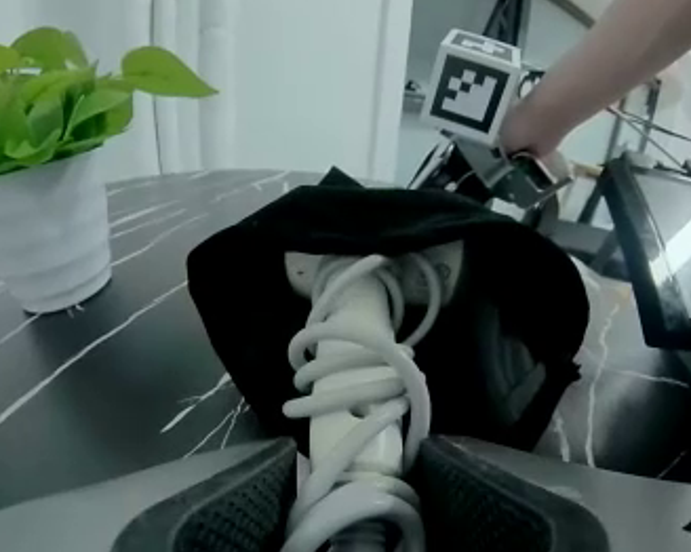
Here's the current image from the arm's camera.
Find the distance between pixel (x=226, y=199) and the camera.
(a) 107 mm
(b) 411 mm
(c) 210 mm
b
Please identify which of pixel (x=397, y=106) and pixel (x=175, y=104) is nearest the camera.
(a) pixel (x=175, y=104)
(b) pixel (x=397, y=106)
a
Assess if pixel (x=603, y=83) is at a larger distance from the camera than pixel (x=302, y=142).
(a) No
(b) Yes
a
